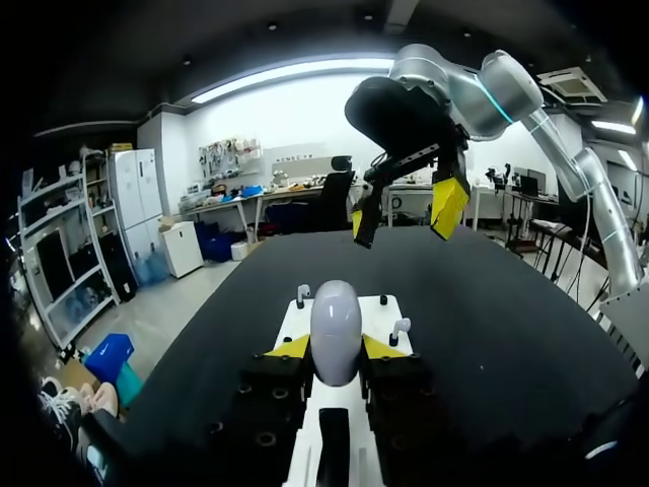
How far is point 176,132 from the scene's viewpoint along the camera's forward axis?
2.37 metres

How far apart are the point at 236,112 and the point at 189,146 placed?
3.551 feet

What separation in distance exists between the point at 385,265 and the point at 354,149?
2.75 m

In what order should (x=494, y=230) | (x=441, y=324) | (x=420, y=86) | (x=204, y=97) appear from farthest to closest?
(x=494, y=230) > (x=204, y=97) > (x=441, y=324) > (x=420, y=86)

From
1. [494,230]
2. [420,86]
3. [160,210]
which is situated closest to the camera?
[420,86]

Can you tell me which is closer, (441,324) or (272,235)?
(441,324)

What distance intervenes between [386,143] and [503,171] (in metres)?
3.62

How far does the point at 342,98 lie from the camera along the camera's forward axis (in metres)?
2.46

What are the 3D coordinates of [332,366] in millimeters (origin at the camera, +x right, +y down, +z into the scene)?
(-3, 49, 86)

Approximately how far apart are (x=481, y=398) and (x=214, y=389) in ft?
0.92

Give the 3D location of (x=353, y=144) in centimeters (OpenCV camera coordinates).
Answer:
(19.7, -154.2, 270.0)

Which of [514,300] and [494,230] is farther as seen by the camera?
[494,230]

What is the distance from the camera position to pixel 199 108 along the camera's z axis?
2.42 metres

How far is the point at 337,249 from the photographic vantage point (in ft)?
1.73

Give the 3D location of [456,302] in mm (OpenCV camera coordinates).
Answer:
(181, 73, 288)

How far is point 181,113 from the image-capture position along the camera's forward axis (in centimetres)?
232.5

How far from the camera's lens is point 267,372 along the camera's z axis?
0.07 m

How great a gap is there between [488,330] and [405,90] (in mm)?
301

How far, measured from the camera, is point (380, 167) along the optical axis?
0.22 m

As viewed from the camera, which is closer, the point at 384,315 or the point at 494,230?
the point at 384,315

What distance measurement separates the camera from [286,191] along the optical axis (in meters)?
2.49

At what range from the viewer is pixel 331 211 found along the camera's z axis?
2.04m

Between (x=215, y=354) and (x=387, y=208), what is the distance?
7.488ft
